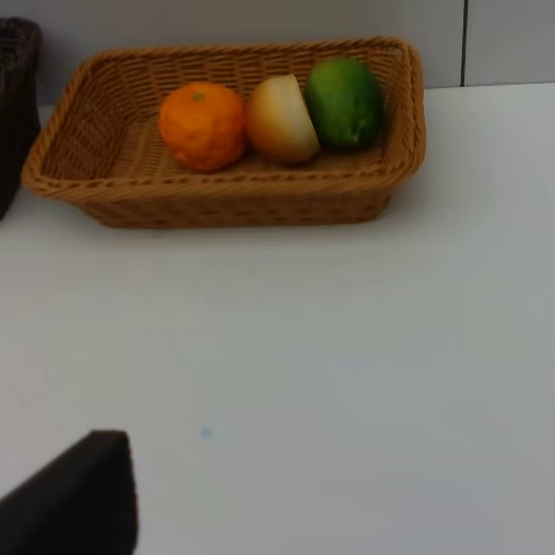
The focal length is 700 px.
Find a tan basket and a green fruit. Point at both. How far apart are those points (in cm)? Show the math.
Tan basket: at (100, 157), depth ≈ 55.7 cm
Green fruit: at (343, 91), depth ≈ 52.4 cm
Gap in the image plane ≈ 19.7 cm
Depth gap = 55.7 − 52.4 = 3.3 cm
Straight-line distance = √(gap in the image plane² + depth gap²) = √(19.7² + 3.3²) = 20.0 cm
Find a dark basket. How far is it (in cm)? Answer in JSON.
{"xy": [12, 38], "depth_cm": 56.6}
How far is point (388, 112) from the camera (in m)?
0.571
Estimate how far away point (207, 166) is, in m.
0.542
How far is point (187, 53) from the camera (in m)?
0.574
